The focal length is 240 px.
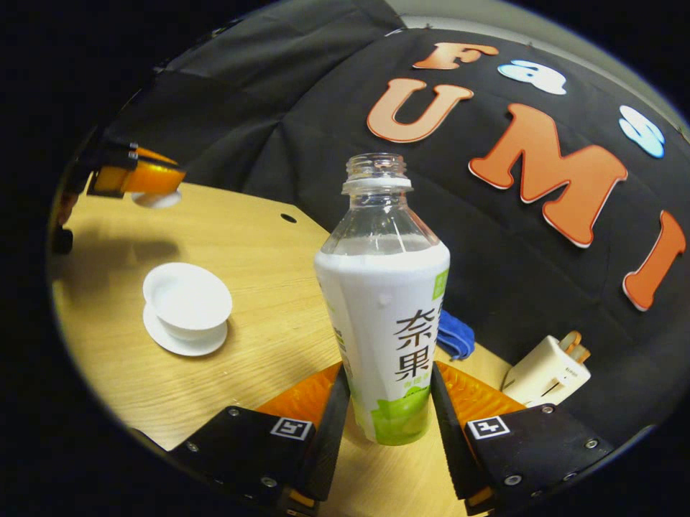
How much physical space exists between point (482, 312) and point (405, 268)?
51.0cm

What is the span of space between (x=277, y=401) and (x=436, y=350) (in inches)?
15.09

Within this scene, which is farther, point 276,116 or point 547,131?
point 276,116

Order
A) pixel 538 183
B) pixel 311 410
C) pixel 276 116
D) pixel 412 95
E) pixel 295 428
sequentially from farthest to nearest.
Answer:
pixel 276 116
pixel 412 95
pixel 538 183
pixel 311 410
pixel 295 428

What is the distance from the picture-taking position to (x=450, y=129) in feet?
1.51

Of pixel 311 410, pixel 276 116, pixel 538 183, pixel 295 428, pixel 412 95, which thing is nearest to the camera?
pixel 295 428

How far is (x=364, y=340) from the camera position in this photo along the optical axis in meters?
0.09

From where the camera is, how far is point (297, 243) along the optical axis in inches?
21.88

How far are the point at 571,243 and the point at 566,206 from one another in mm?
96

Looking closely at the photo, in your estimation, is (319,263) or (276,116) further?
(276,116)

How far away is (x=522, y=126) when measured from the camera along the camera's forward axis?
1.130 ft

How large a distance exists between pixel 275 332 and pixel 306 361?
58 millimetres

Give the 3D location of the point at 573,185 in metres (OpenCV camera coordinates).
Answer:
(0.487, -0.196, 0.290)

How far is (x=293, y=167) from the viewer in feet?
2.49

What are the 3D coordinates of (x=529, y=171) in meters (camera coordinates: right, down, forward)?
(0.397, -0.232, 0.355)

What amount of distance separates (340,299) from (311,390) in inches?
2.65

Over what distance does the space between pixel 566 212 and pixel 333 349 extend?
54.7 cm

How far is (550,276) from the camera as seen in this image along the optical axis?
0.35 metres

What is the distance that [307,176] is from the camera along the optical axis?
74.1cm

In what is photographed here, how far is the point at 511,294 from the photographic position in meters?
0.41

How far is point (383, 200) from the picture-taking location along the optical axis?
90 millimetres

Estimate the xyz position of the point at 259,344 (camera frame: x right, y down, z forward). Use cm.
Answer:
(-10.6, 11.3, 24.4)

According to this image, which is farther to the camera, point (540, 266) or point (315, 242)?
point (315, 242)
